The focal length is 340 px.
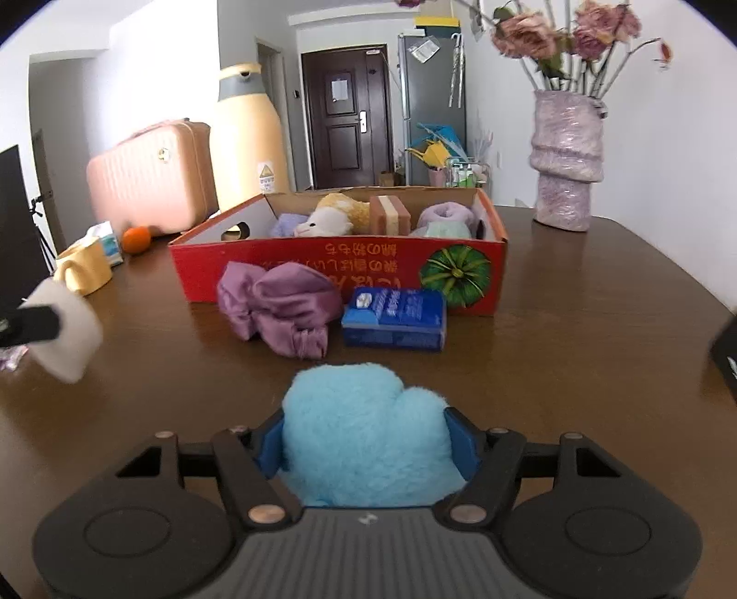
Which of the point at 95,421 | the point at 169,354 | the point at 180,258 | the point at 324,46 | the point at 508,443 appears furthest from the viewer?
the point at 324,46

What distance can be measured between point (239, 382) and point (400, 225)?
202 millimetres

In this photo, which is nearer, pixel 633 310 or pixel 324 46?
pixel 633 310

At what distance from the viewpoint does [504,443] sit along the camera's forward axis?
0.085 meters

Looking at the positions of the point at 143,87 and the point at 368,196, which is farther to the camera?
the point at 143,87

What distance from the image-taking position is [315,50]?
345.9cm

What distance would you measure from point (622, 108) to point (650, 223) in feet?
0.894

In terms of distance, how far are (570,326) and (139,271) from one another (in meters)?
0.605

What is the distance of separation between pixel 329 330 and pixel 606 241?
491 millimetres

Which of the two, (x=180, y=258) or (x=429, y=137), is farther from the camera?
(x=429, y=137)

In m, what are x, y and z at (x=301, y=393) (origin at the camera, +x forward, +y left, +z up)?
(0.129, 0.027, -0.023)

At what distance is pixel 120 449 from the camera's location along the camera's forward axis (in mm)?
179

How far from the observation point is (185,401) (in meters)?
0.219

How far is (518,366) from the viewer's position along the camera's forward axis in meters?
0.231

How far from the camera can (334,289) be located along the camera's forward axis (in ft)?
0.874

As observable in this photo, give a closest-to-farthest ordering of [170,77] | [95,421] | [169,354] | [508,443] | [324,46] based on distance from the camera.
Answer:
[508,443], [95,421], [169,354], [170,77], [324,46]

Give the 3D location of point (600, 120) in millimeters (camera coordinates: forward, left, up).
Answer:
(374, -369, 340)

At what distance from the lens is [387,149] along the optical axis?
4230 mm

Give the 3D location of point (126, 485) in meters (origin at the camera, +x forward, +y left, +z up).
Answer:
(0.054, 0.052, -0.032)

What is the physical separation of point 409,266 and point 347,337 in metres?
0.076

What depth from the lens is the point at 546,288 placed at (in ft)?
1.071

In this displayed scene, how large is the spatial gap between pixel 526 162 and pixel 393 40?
3.786 m

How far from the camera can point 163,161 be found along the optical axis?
1.679 ft
